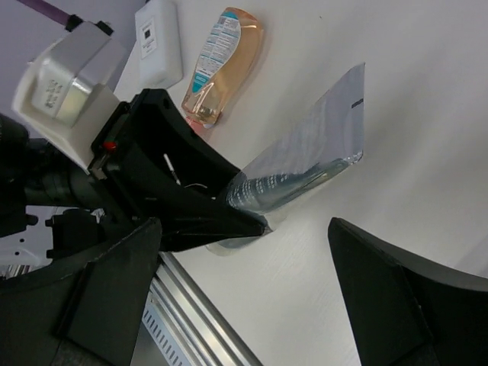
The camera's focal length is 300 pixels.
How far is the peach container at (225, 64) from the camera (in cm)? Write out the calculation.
Real size ≈ 7.9 cm
Opposite edges: (199, 56), (245, 79)
Size in pixels = √((245 - 199)² + (79 - 56)²) = 51 px
Distance from the camera = focal length × real size / size in pixels = 300 × 7.9 / 51 = 46.5 cm
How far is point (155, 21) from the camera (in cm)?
54.3
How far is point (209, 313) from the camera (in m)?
0.453
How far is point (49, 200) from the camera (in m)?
0.224
